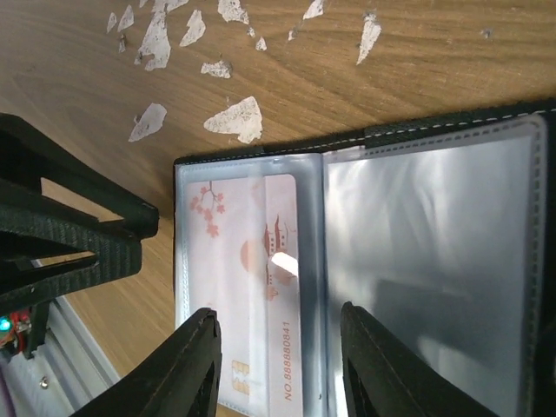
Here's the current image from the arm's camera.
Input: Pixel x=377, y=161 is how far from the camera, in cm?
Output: 9.4 centimetres
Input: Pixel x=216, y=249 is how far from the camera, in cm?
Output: 13.2 centimetres
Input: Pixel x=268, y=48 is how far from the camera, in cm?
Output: 12.9 centimetres
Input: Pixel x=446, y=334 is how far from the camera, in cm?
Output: 8.6 centimetres
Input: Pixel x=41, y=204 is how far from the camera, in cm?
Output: 11.3 centimetres
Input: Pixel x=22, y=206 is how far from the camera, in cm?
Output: 10.9 centimetres
